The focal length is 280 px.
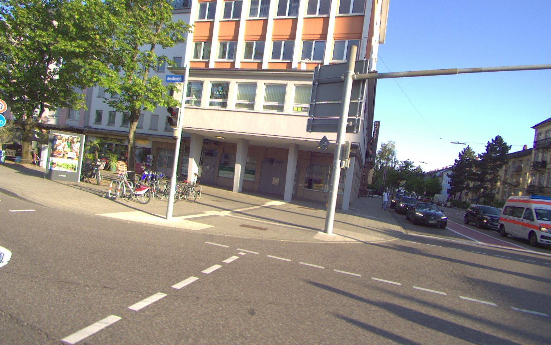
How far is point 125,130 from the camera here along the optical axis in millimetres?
30851

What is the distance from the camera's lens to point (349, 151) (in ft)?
31.1

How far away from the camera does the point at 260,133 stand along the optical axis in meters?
18.6

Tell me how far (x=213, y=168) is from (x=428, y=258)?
2234 cm

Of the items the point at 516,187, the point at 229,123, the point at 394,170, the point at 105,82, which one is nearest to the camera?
the point at 105,82

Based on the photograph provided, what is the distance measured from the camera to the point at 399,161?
7180cm

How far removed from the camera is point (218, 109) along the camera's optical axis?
19.6m

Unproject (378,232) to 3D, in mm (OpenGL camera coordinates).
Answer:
(4281, -2107, -11890)

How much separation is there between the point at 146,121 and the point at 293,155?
18.5m

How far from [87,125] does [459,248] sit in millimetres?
36832

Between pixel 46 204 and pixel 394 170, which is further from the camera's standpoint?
pixel 394 170

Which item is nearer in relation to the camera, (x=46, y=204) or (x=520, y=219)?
(x=46, y=204)

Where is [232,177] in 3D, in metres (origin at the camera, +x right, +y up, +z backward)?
(-4.19, 0.26, -26.79)

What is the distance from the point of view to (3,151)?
2288 centimetres

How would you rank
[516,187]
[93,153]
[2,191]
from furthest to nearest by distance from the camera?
[516,187], [93,153], [2,191]

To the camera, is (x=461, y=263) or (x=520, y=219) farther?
(x=520, y=219)

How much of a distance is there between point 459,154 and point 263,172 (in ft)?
245

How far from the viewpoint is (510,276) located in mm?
6889

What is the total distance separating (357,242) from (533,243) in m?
11.0

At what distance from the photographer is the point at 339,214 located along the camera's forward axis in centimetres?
1634

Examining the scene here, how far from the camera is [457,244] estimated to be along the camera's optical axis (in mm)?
11593

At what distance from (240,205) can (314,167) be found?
11.1 m

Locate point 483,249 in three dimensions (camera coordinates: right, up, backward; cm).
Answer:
(801, -258, -1097)
